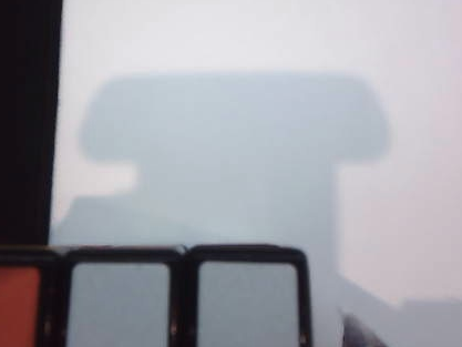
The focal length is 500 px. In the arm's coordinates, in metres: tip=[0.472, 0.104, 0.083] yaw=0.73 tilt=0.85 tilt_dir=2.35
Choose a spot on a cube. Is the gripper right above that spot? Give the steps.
Cube: at (124, 313)
Going straight down, the gripper lands at: (144, 314)
Error right in the image ≈ 0.000 m
Error up in the image ≈ 0.001 m
Image right, in the arm's axes = (cos(yaw), sin(yaw)) = (cos(0.73), sin(0.73)) = (0.745, 0.667)
Image up, in the arm's axes = (-sin(yaw), cos(yaw)) = (-0.667, 0.745)
Move = error right × image right + error up × image up = 0.000 × (0.745, 0.667) + 0.001 × (-0.667, 0.745) = (-0.001, 0.001) m
New position = tip + move = (0.472, 0.104) + (-0.001, 0.001) = (0.471, 0.105) m
Distance to move = √((-0.001)² + 0.001²) = 0.001 m
Lined up (within 0.02 m)? 0.001 < 0.02, so yes
